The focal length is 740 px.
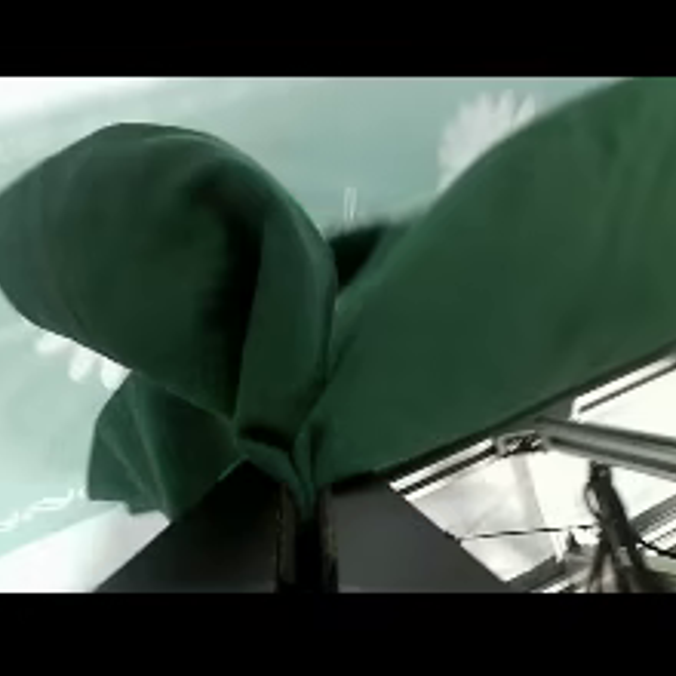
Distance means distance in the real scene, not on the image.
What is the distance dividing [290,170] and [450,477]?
254 mm

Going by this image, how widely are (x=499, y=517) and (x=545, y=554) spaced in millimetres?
53

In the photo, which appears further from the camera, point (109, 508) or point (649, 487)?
point (649, 487)

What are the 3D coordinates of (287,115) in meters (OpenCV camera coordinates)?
(-0.036, -0.160, 0.531)

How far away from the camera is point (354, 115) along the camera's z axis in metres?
0.548

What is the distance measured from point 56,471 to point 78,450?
19 millimetres

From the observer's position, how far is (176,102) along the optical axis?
50.6cm

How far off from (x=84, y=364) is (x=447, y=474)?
0.270 m

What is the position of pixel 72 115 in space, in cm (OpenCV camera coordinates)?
(-17.5, -14.7, 48.3)

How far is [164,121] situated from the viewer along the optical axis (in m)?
0.503

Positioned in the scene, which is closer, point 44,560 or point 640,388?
point 44,560

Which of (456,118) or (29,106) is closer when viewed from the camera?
(29,106)

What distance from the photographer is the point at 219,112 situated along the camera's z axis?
51.5 centimetres

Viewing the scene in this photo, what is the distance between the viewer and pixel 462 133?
22.71 inches

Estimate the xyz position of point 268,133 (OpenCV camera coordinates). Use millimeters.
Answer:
(-49, -146, 526)

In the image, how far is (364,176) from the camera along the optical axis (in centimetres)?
54.8

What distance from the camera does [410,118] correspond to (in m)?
0.563

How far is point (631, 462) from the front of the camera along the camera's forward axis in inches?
18.48

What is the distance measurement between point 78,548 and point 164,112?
0.298m

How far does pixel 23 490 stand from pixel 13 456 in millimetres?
23

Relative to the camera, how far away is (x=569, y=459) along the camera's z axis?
22.66 inches
